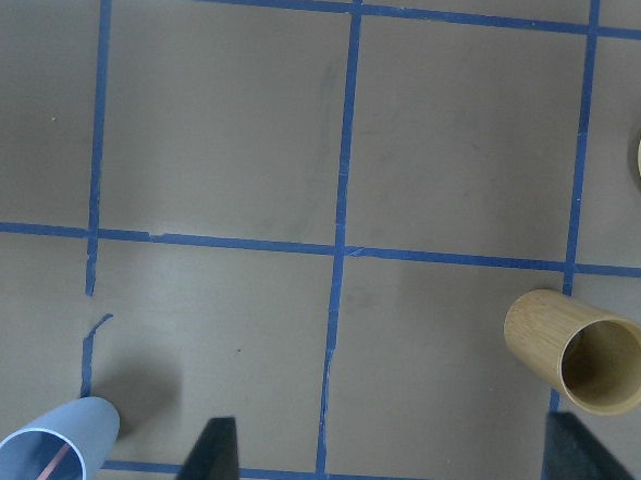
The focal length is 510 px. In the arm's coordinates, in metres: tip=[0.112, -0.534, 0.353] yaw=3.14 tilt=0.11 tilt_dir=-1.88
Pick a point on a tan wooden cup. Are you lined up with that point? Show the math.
Tan wooden cup: pixel (593, 354)
Going straight down, the gripper lands at: (352, 296)
Error right in the picture ≈ 0.228 m
Error up in the picture ≈ -0.057 m
Picture right, in the arm's axes = (cos(yaw), sin(yaw)) = (cos(3.14), sin(3.14)) = (-1.000, 0.002)
Picture up, in the arm's axes = (-sin(yaw), cos(yaw)) = (-0.002, -1.000)
Move = error right × picture right + error up × picture up = 0.228 × (-1.000, 0.002) + (-0.057) × (-0.002, -1.000) = (-0.228, 0.057) m
New position = tip + move = (0.112, -0.534) + (-0.228, 0.057) = (-0.116, -0.477) m
Distance to move = √((-0.228)² + 0.057²) = 0.235 m
Lined up (within 0.02 m)? 0.235 ≥ 0.02, so no
